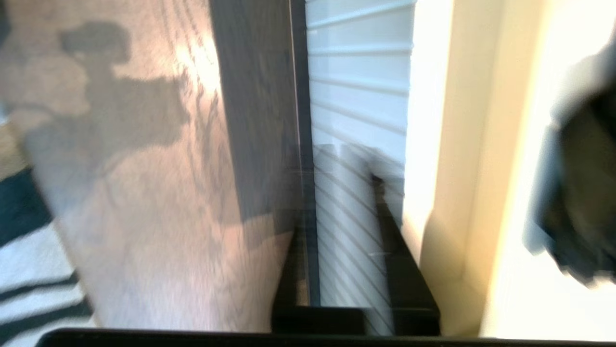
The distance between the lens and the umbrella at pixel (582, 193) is 192 millimetres.
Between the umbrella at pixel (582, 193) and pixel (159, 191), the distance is 549 millimetres.
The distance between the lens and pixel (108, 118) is 468 millimetres.
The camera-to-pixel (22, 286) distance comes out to 490 millimetres.
